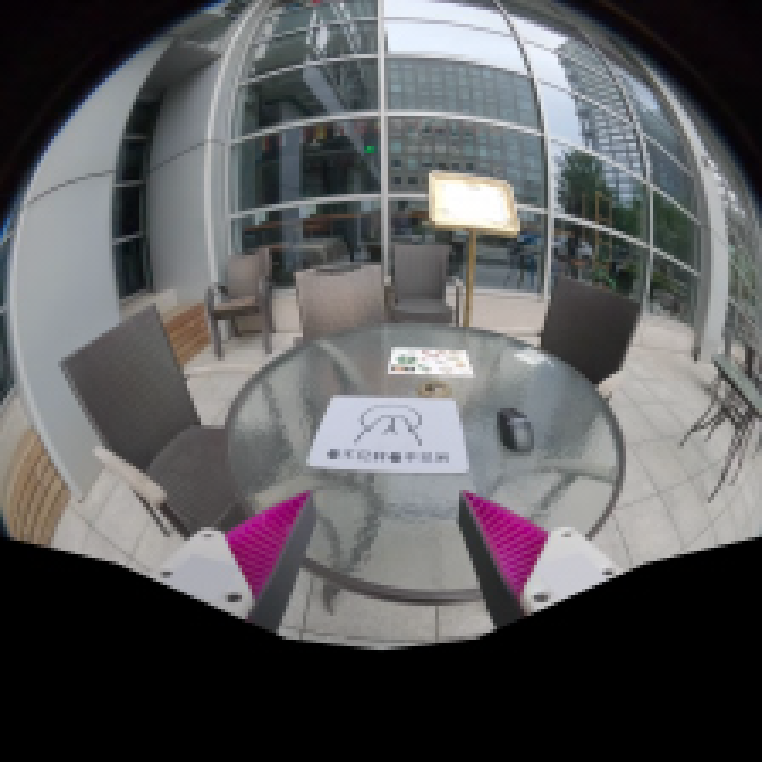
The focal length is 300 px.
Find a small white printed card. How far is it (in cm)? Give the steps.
Pixel: (375, 433)
Edge pixels: (319, 432), (461, 437)
Apparent size = √((461 − 319)² + (437 − 432)²) = 142 px
True size ≈ 26.7 cm
Depth = focal length × true size / apparent size = 300 × 26.7 / 142 = 56.4 cm
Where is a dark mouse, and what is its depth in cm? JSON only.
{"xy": [515, 426], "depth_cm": 49.4}
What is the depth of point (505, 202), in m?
1.166
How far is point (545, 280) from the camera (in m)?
2.876
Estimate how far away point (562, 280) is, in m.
1.271
